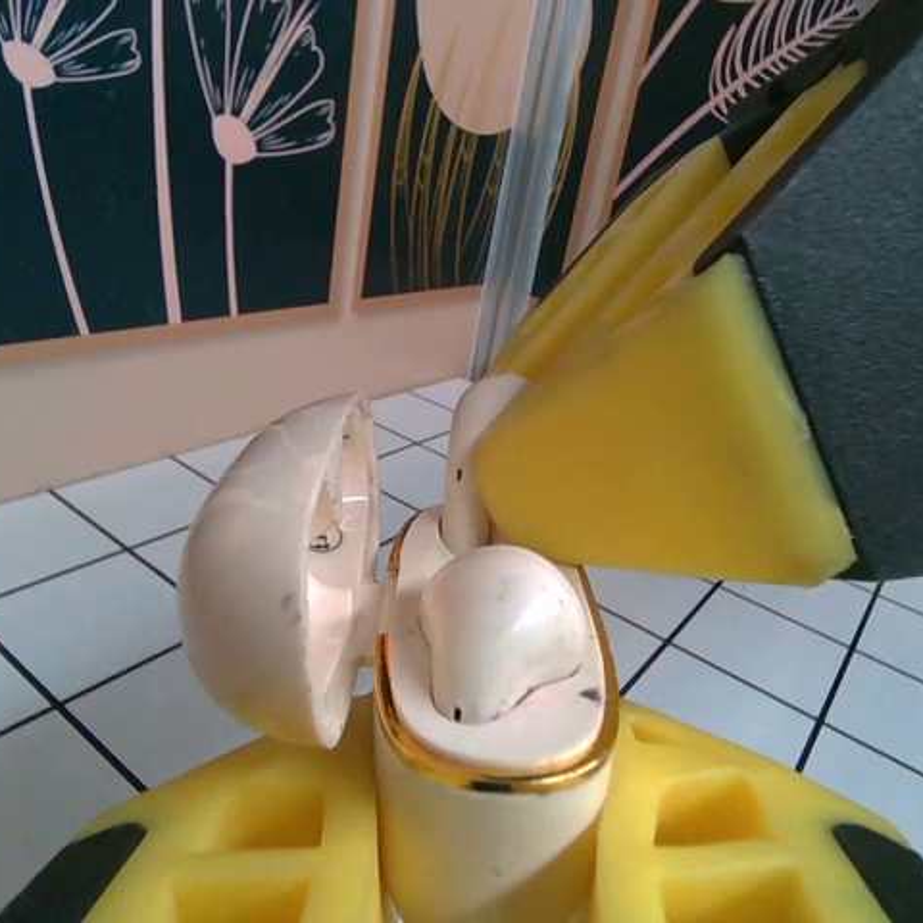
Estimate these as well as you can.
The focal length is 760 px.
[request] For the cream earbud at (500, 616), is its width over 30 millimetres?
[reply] No
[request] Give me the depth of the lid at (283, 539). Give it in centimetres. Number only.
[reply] 6
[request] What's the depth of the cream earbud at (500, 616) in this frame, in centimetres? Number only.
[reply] 6
